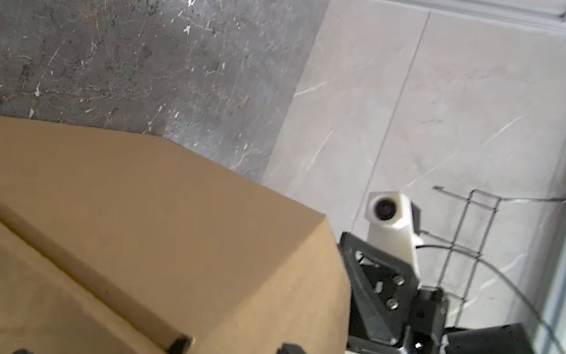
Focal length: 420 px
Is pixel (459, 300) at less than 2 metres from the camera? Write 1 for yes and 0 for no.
1
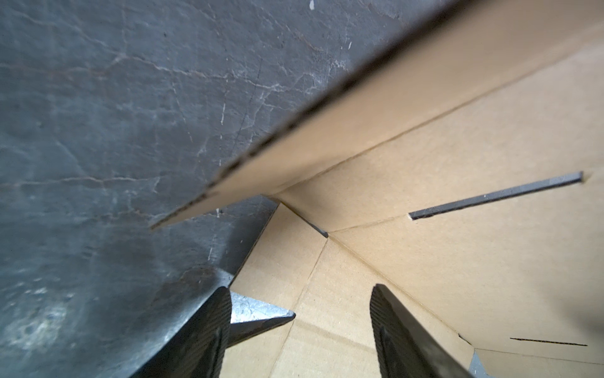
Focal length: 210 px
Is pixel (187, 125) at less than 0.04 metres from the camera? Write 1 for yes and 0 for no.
0
